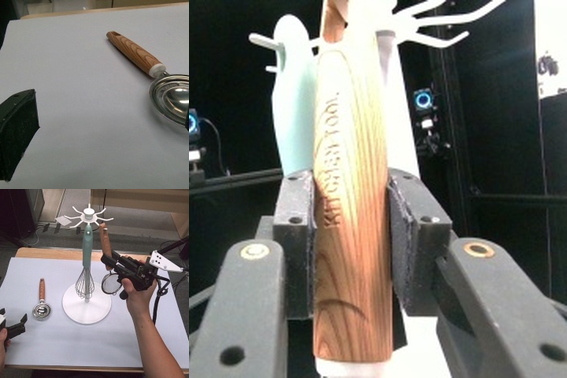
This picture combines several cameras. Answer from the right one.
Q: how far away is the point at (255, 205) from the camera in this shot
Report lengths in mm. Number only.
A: 1156
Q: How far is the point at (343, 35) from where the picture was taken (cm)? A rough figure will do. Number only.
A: 13
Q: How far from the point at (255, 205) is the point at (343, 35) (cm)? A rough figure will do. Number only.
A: 112
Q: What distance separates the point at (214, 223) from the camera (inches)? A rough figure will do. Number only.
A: 43
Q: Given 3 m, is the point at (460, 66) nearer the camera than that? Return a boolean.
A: True
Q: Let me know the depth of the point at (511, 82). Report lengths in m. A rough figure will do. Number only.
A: 1.28
